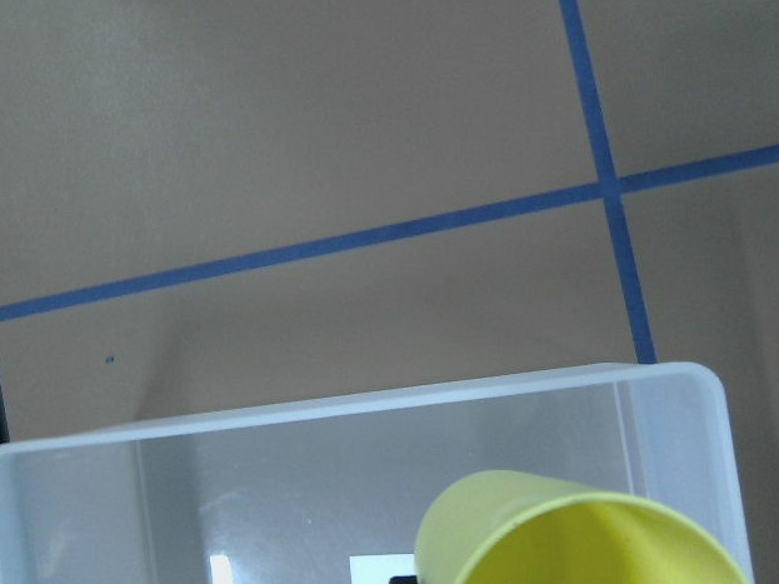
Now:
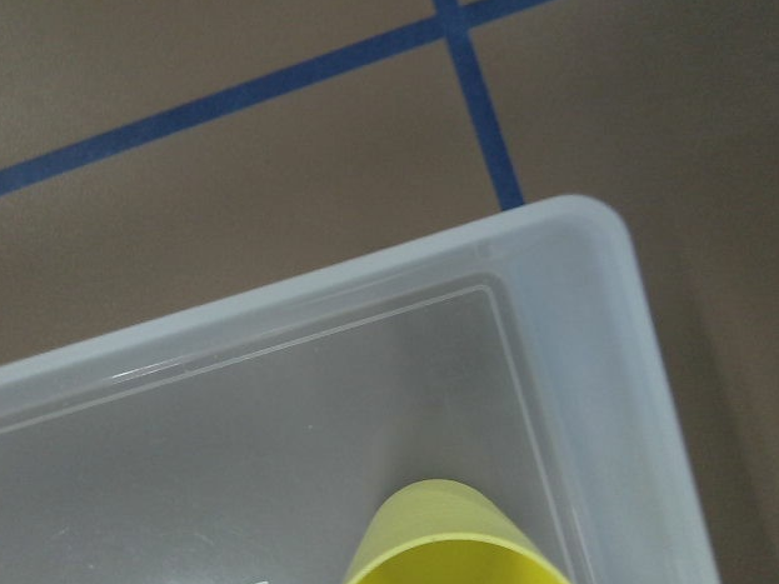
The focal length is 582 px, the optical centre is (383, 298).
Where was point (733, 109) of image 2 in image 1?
out of view
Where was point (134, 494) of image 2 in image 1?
[343, 482]
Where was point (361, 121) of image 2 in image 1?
[534, 249]
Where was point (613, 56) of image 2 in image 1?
[727, 225]
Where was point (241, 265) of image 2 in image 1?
[436, 338]
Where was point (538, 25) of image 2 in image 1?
[673, 196]
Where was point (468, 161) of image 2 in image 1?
[608, 287]
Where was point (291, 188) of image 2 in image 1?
[478, 289]
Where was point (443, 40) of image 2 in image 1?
[601, 200]
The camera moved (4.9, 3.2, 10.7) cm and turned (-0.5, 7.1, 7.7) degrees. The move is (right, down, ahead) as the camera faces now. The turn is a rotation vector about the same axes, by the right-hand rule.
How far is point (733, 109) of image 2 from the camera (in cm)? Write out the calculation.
In image 1: out of view, so can't triangulate
Estimated depth ≈ 23.6 cm
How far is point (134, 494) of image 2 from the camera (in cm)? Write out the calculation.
In image 1: (343, 482)
Lens distortion: small
Corrected for the turn = (343, 482) rotated by (0.5, -7.1, -7.7) degrees = (295, 488)
Parallax in x = 295 − 134 = 161 px
Pixels from centre = 295 − 383 = -88 px
Depth = (focal length × move right − pixels from centre × move ahead) ÷ parallax = (582 × 4.9 − (-88) × 10.7) ÷ 161 = (2851.8 − (-941.6)) ÷ 161 = 3793.4 ÷ 161 = 23.6 cm
